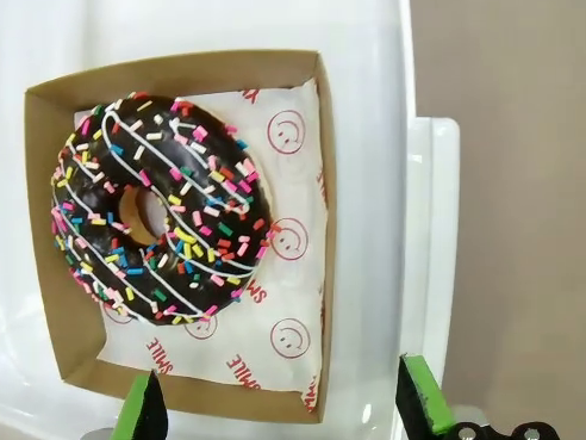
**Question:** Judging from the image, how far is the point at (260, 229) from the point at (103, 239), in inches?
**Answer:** Roughly 2.4 in.

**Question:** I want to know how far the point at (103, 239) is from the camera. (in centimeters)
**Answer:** Around 15.5 cm.

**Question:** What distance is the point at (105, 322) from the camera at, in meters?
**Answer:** It's about 0.202 m away.

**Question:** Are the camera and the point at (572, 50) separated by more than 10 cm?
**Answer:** Yes

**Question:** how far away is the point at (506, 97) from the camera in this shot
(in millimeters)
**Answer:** Depth: 162 mm.

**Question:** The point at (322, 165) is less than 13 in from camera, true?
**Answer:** Yes

